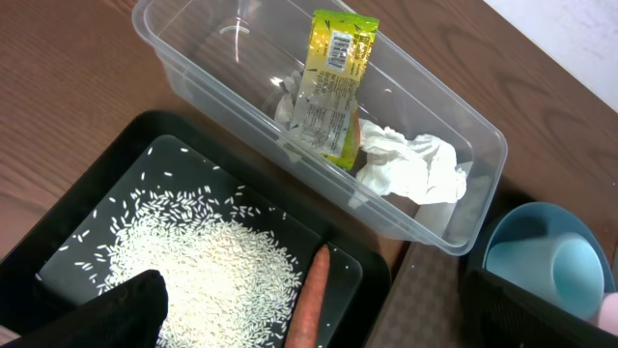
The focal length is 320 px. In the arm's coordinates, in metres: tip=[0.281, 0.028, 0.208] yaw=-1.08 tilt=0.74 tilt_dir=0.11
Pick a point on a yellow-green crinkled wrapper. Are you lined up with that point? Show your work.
Yellow-green crinkled wrapper: pixel (332, 87)
Going straight down, the gripper lands at: (236, 256)
Offset right in the picture ≈ 0.066 m
Offset up in the picture ≈ 0.144 m
Picture right, in the arm's axes = (cos(yaw), sin(yaw)) = (cos(-1.08), sin(-1.08)) = (0.471, -0.882)
Picture up, in the arm's axes = (-sin(yaw), cos(yaw)) = (0.882, 0.471)
Move = offset right * picture right + offset up * picture up = 0.066 * (0.471, -0.882) + 0.144 * (0.882, 0.471) = (0.158, 0.010) m
Target = tip + move = (0.281, 0.028) + (0.158, 0.010) = (0.439, 0.038) m
Length of the move = sqrt(0.158^2 + 0.010^2) = 0.158 m
Lined up (within 0.02 m)? 0.158 >= 0.02, so no
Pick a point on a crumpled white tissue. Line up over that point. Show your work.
Crumpled white tissue: pixel (415, 165)
Going straight down, the gripper lands at: (236, 256)
Offset right in the picture ≈ 0.160 m
Offset up in the picture ≈ 0.087 m
Picture right, in the arm's axes = (cos(yaw), sin(yaw)) = (cos(-1.08), sin(-1.08)) = (0.471, -0.882)
Picture up, in the arm's axes = (-sin(yaw), cos(yaw)) = (0.882, 0.471)
Move = offset right * picture right + offset up * picture up = 0.160 * (0.471, -0.882) + 0.087 * (0.882, 0.471) = (0.152, -0.100) m
Target = tip + move = (0.281, 0.028) + (0.152, -0.100) = (0.433, -0.072) m
Length of the move = sqrt(0.152^2 + (-0.100)^2) = 0.182 m
Lined up to begin with (within 0.02 m)? 0.182 >= 0.02, so no
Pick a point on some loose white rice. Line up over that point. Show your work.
Loose white rice: pixel (202, 266)
Going straight down, the gripper lands at: (236, 256)
Offset right in the picture ≈ -0.030 m
Offset up in the picture ≈ -0.009 m
Picture right, in the arm's axes = (cos(yaw), sin(yaw)) = (cos(-1.08), sin(-1.08)) = (0.471, -0.882)
Picture up, in the arm's axes = (-sin(yaw), cos(yaw)) = (0.882, 0.471)
Move = offset right * picture right + offset up * picture up = -0.030 * (0.471, -0.882) + (-0.009) * (0.882, 0.471) = (-0.022, 0.022) m
Target = tip + move = (0.281, 0.028) + (-0.022, 0.022) = (0.259, 0.050) m
Length of the move = sqrt((-0.022)^2 + 0.022^2) = 0.031 m
Lined up to begin with (within 0.02 m)? 0.031 >= 0.02, so no
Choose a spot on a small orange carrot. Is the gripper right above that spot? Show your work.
Small orange carrot: pixel (311, 300)
Going straight down, the gripper lands at: (236, 256)
Offset right in the picture ≈ 0.068 m
Offset up in the picture ≈ -0.039 m
Picture right, in the arm's axes = (cos(yaw), sin(yaw)) = (cos(-1.08), sin(-1.08)) = (0.471, -0.882)
Picture up, in the arm's axes = (-sin(yaw), cos(yaw)) = (0.882, 0.471)
Move = offset right * picture right + offset up * picture up = 0.068 * (0.471, -0.882) + (-0.039) * (0.882, 0.471) = (-0.002, -0.078) m
Target = tip + move = (0.281, 0.028) + (-0.002, -0.078) = (0.279, -0.050) m
Length of the move = sqrt((-0.002)^2 + (-0.078)^2) = 0.078 m
Lined up (within 0.02 m)? 0.078 >= 0.02, so no
